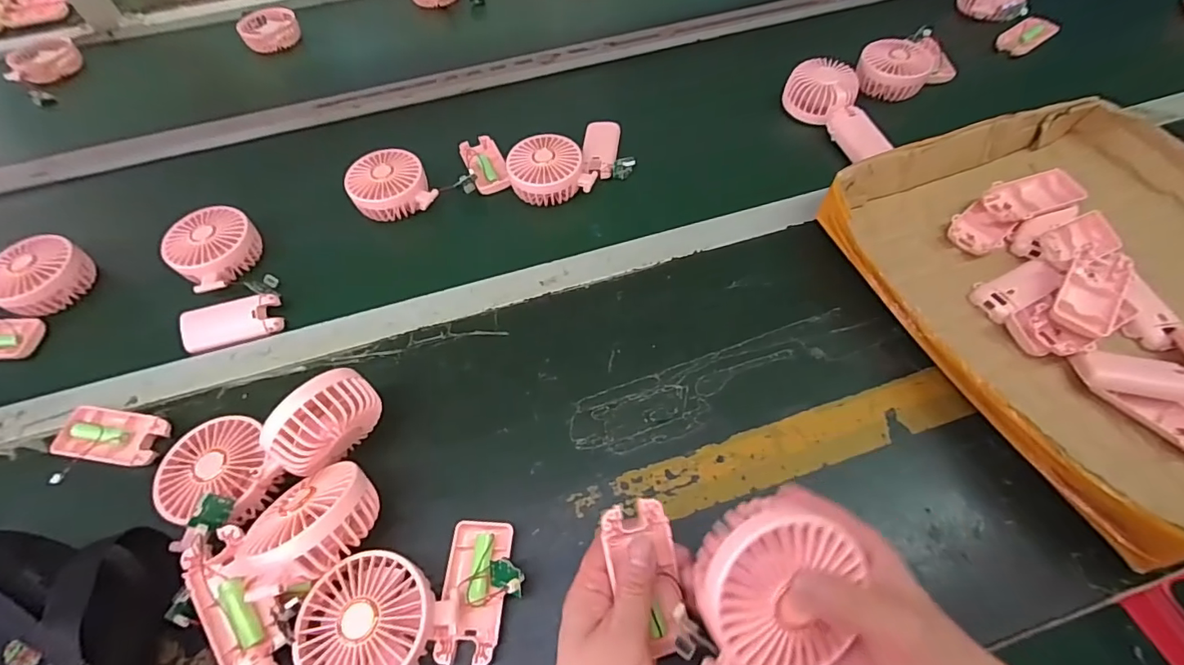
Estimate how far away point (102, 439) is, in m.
0.46
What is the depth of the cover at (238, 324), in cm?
52.8
